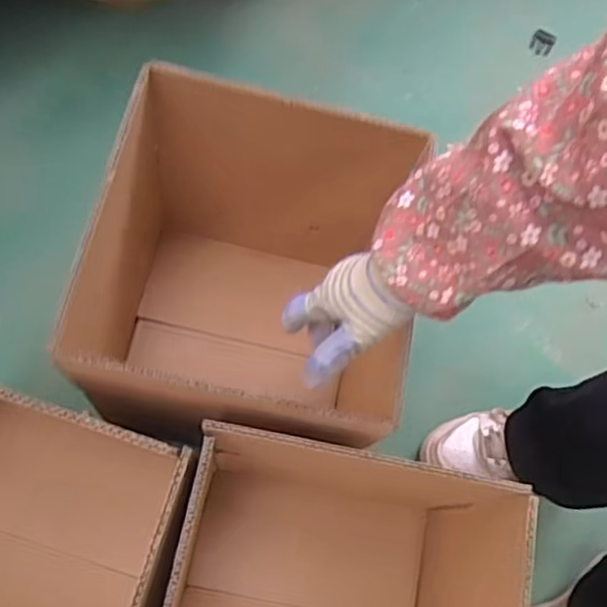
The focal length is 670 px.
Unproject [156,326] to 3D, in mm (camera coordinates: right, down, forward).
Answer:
(-194, 31, 889)

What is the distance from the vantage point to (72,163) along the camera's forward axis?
102.7cm

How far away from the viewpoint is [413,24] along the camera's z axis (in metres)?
1.181

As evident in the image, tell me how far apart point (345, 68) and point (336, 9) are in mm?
112

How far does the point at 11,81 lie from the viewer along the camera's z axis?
975mm

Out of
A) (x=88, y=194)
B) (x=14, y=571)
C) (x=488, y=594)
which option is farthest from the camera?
(x=88, y=194)

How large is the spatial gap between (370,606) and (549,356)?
443 mm

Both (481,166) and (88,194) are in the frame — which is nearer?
(481,166)

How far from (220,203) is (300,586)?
487mm

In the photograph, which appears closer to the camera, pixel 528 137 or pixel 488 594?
pixel 528 137

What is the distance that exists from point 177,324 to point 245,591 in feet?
1.135

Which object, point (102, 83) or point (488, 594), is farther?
point (102, 83)

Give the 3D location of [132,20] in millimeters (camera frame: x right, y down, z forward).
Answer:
(-257, -424, 1012)

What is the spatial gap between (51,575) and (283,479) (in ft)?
0.970

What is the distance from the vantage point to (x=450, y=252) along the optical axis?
413 mm

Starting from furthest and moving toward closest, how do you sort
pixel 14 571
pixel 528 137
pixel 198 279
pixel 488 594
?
pixel 198 279 > pixel 14 571 > pixel 488 594 > pixel 528 137

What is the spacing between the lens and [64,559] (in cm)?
80.9

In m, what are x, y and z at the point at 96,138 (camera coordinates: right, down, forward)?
(-0.319, -0.255, 1.040)

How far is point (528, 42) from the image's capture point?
1.202 metres

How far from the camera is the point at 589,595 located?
0.772 meters

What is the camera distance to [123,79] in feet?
3.387

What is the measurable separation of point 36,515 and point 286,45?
0.787 metres

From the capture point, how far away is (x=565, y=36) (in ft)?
3.952
